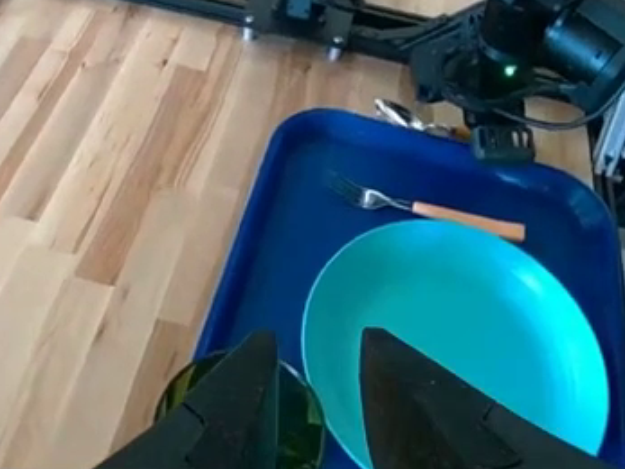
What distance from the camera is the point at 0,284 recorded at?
48.6cm

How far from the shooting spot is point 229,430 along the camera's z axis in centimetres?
6.5

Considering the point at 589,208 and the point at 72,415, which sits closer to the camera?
the point at 72,415

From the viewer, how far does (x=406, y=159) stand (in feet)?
2.104

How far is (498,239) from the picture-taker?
1.795 ft

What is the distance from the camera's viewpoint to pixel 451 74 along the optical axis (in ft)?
1.847

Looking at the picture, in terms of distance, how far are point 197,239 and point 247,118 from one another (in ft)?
0.544

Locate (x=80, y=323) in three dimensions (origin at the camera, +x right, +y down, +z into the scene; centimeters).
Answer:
(-19.7, 7.5, 47.9)

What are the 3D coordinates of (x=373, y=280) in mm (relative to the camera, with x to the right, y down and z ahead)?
(54, 42, 534)

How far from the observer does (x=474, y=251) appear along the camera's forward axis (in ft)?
1.810

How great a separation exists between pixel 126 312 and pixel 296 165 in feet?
0.766

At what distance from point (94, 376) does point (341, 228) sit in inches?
10.46

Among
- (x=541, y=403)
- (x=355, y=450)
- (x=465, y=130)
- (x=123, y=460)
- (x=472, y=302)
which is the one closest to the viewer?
(x=123, y=460)

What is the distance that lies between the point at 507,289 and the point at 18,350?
0.430 meters

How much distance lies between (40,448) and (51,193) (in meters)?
0.240

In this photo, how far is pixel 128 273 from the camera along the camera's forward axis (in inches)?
20.17

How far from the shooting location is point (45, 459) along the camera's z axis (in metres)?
0.417

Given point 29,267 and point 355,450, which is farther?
point 29,267

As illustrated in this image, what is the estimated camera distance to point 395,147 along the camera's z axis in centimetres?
64.5

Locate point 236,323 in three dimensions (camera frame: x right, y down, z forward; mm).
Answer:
(-67, 77, 502)

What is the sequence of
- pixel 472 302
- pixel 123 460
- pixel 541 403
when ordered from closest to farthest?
pixel 123 460 < pixel 541 403 < pixel 472 302

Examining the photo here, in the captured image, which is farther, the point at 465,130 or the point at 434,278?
the point at 465,130

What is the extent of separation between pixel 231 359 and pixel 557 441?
0.046m
